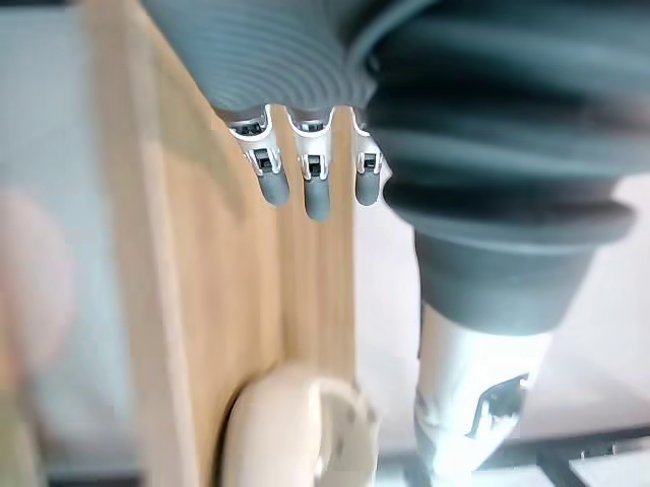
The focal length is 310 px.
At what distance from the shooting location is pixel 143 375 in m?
0.101

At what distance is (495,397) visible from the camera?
66 millimetres

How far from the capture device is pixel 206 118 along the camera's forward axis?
11.3cm

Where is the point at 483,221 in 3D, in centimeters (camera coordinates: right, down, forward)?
(2.2, -0.4, 4.5)

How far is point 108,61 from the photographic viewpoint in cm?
7.7

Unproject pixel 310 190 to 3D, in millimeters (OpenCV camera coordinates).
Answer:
(-11, -28, 139)

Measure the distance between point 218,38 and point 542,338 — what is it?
7.6 centimetres

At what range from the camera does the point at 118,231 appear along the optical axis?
9.3 cm

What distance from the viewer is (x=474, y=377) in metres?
0.063

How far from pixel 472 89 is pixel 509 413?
0.225ft

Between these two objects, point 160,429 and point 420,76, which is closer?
point 420,76

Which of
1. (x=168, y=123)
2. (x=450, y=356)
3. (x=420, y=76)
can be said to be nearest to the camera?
(x=420, y=76)

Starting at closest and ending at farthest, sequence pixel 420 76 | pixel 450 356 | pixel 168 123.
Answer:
pixel 420 76, pixel 450 356, pixel 168 123

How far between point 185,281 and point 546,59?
10.7 cm

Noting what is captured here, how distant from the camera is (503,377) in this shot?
0.063 meters

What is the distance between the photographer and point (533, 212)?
0.141 feet

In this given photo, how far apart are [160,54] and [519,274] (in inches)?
4.09

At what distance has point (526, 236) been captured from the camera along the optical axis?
4.4 cm

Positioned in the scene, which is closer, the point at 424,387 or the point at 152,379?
the point at 424,387

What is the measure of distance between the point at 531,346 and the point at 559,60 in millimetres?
48

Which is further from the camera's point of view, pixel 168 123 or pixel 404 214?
pixel 168 123

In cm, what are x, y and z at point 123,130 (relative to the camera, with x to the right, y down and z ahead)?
(-5.4, -3.1, 7.9)

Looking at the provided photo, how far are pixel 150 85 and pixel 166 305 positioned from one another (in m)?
0.064
